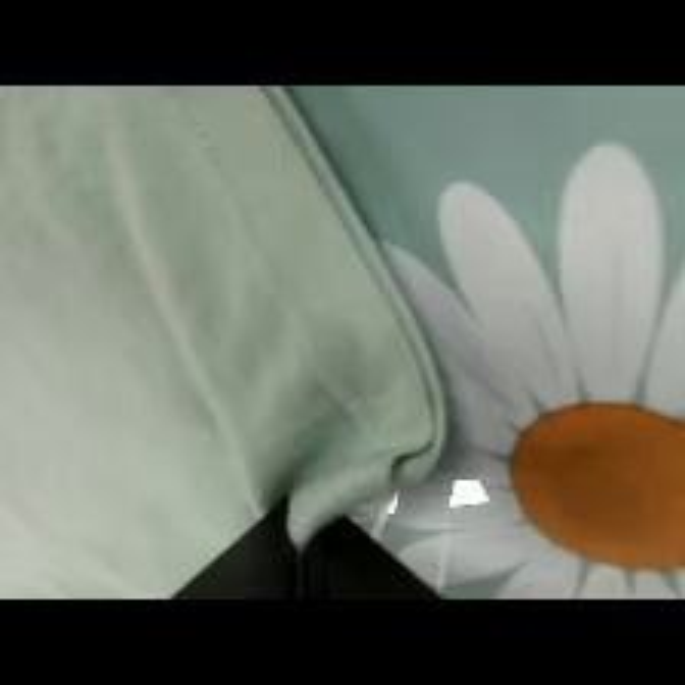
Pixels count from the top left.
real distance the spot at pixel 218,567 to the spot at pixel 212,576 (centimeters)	0.5
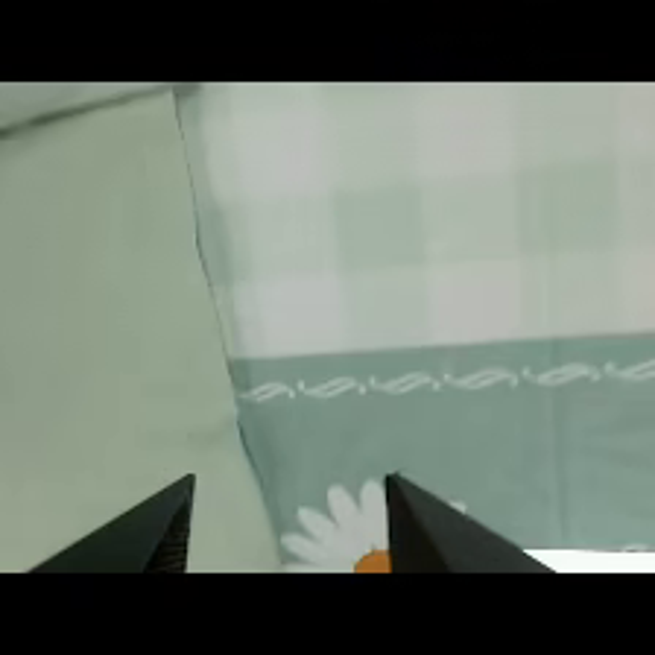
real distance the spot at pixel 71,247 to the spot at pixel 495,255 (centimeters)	20.6
